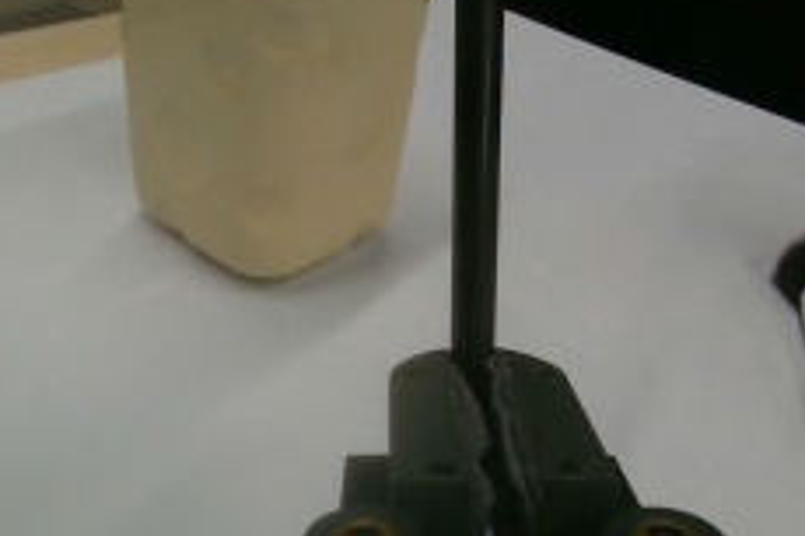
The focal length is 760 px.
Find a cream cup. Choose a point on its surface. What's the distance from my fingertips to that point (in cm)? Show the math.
Where the fingertips would meet: at (464, 419), depth ≈ 11.4 cm
Cream cup: at (274, 96), depth ≈ 22.7 cm
Forward = object depth − fingertip depth = 22.7 − 11.4 = 11.3 cm
Right of the fingertips ≈ -4.7 cm
Down from the fingertips ≈ -8.9 cm
Total distance = √(forward² + right² + down²) = √(11.3² + (-4.7)² + (-8.9)²) = 15.1 cm
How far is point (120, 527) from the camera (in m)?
0.197
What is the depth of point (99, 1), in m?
1.522
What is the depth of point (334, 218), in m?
0.278
